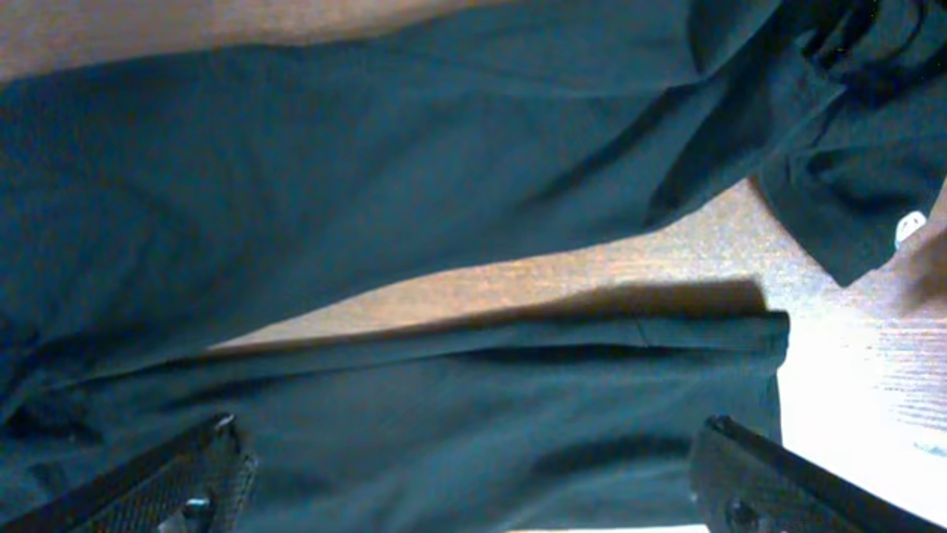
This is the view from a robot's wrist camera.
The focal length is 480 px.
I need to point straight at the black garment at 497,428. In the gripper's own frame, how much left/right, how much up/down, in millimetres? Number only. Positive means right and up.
+15, -123
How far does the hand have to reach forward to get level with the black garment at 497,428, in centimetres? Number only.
13.4
